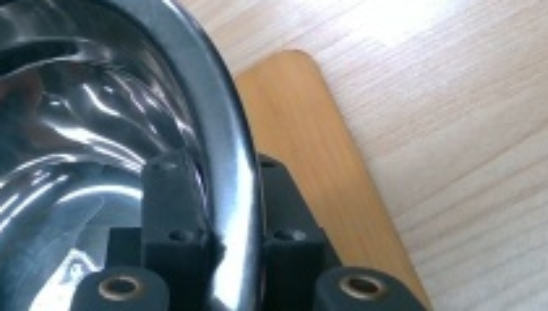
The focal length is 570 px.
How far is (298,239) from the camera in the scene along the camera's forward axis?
8.4 centimetres

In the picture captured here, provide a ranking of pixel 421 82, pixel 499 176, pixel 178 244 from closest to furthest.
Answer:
pixel 178 244, pixel 499 176, pixel 421 82

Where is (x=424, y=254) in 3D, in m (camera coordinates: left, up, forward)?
(-0.037, -0.026, 0.155)

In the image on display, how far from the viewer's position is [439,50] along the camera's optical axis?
189 mm

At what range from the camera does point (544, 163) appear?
0.511 feet

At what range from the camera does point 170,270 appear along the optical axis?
7.7cm

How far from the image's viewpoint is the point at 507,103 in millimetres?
169

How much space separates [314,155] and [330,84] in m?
0.03

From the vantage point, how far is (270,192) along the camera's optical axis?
0.319 ft

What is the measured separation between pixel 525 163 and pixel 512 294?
0.04 m

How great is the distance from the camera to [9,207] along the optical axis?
173 mm

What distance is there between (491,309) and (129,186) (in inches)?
3.91

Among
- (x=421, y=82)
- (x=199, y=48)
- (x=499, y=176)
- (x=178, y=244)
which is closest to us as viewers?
(x=178, y=244)

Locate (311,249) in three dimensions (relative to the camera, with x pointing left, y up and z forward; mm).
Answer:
(-5, -13, 82)

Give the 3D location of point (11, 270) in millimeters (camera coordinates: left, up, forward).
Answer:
(82, -36, 166)

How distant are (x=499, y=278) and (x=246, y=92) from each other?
10.6 cm

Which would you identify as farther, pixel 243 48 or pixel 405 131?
pixel 243 48

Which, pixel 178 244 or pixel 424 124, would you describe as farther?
pixel 424 124

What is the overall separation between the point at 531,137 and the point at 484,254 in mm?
34

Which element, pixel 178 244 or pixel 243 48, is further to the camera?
pixel 243 48

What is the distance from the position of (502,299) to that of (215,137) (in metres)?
0.09

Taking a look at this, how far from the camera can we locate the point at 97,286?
0.226 ft

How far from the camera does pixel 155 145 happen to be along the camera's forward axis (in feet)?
0.52
